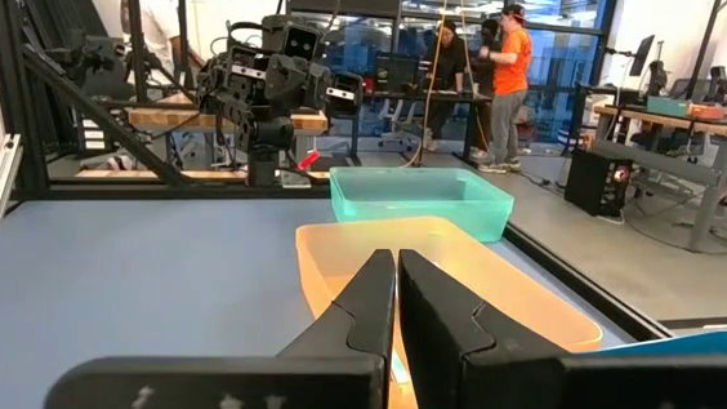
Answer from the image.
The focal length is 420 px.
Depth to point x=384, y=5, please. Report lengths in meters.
3.84 m
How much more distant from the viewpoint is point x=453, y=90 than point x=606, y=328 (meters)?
3.85 m
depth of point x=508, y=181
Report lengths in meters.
4.14 m
